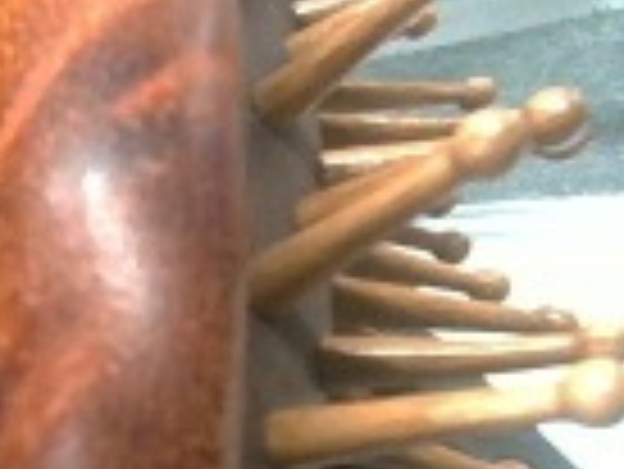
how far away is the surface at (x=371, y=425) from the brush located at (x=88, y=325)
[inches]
0.9
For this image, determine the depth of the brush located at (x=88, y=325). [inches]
2.2
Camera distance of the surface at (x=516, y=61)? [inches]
60.8
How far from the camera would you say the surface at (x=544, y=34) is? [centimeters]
156.2
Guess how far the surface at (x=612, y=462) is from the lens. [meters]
0.354
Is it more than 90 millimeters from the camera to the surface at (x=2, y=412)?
no
